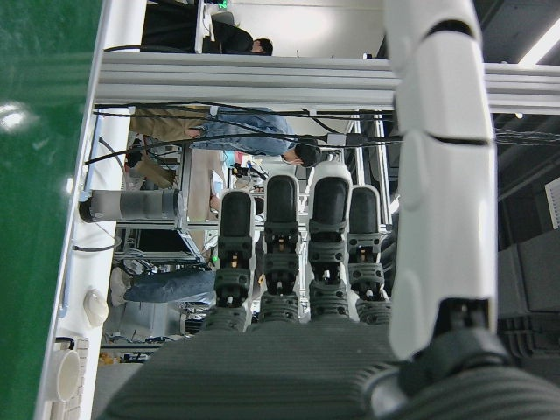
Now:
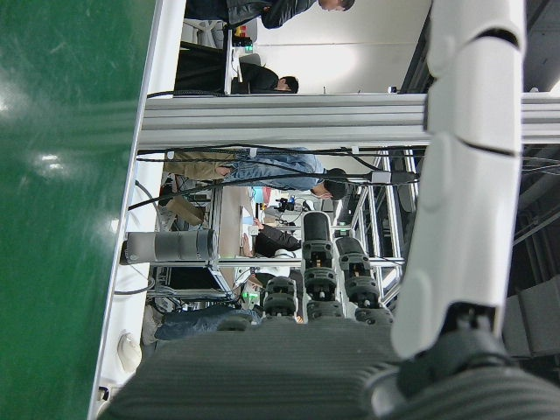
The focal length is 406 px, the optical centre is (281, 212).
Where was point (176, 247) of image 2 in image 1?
[141, 205]
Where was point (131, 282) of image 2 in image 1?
[97, 239]
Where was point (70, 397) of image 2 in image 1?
[29, 327]
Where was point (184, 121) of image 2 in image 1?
[145, 77]
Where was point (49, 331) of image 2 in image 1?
[7, 264]
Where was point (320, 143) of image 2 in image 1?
[279, 104]
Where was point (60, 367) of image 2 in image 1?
[19, 299]
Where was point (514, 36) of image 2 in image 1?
moved
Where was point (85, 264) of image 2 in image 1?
[41, 207]
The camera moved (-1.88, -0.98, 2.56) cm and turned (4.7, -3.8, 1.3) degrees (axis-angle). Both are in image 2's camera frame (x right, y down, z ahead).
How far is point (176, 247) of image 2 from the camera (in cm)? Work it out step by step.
Same point in image 1: (141, 205)
Lens distortion: small
Corrected for the turn = (141, 205) rotated by (-4.7, 3.8, -1.3) degrees = (170, 241)
Parallax in x = 170 - 176 = -6 px, too small to triangulate
Estimated depth ≈ 96.7 cm
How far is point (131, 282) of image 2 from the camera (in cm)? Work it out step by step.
Same point in image 1: (97, 239)
Lens distortion: small
Corrected for the turn = (97, 239) rotated by (-4.7, 3.8, -1.3) degrees = (128, 275)
Parallax in y = 275 - 282 = -7 px, too small to triangulate
Estimated depth ≈ 102.8 cm
